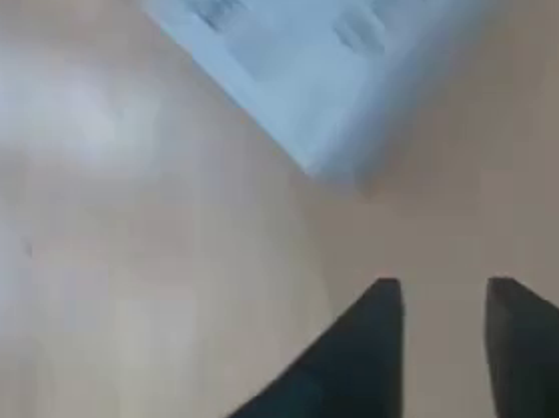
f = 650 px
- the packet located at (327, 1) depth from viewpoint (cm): 17.7
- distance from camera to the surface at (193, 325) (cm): 21.0
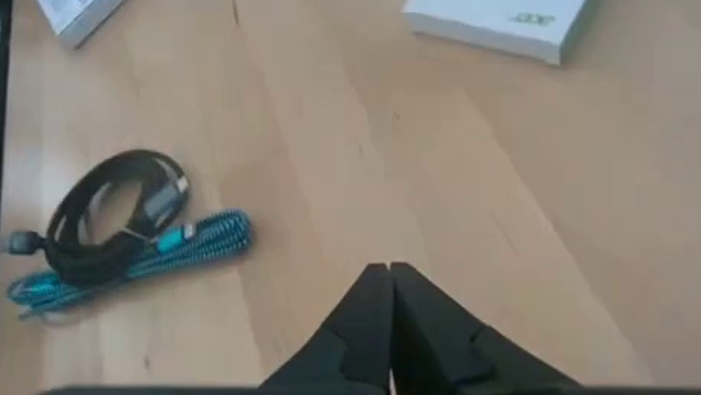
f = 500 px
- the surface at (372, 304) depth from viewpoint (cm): 8.4
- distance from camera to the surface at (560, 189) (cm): 20.4
